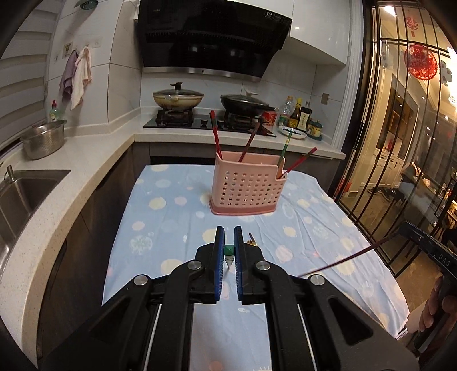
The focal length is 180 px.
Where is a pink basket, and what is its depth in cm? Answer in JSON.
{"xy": [248, 187], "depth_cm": 40.6}
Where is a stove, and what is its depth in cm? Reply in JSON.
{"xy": [167, 119], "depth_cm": 94.1}
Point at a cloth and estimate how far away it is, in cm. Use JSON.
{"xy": [168, 219], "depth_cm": 38.6}
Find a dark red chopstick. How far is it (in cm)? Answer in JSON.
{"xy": [211, 114], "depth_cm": 36.1}
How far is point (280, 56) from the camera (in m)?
1.110
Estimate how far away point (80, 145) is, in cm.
53.7
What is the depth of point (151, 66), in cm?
94.6
